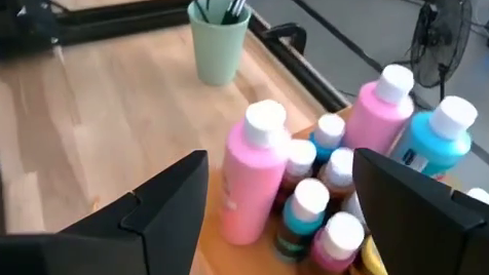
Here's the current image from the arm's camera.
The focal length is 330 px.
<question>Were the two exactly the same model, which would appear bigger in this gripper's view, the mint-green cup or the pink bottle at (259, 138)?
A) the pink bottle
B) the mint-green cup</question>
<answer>A) the pink bottle</answer>
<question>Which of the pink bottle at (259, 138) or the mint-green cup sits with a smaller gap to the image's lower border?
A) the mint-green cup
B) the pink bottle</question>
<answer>B) the pink bottle</answer>
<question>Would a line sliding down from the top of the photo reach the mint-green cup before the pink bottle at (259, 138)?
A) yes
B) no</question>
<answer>A) yes</answer>
